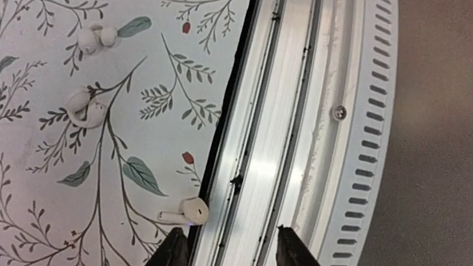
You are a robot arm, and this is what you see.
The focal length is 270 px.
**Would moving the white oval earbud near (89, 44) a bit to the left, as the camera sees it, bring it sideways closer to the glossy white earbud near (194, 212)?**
no

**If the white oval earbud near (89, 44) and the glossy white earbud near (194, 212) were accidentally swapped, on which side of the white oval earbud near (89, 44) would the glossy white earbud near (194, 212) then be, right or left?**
left

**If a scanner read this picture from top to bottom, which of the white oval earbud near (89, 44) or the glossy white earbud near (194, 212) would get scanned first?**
the white oval earbud

